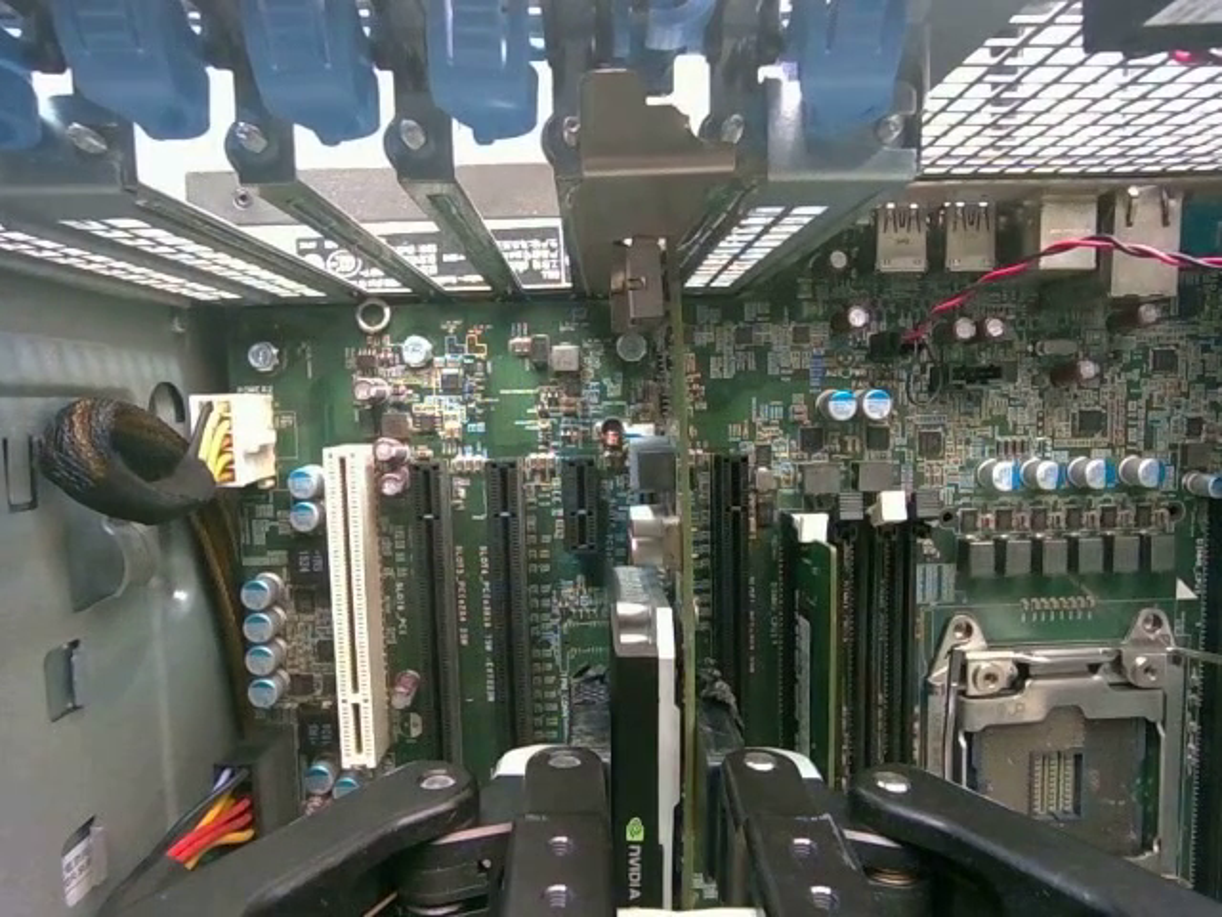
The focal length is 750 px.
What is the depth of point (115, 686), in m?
0.166
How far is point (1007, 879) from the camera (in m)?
0.083
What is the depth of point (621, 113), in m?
0.094
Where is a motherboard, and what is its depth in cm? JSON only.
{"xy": [948, 564], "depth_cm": 21.3}
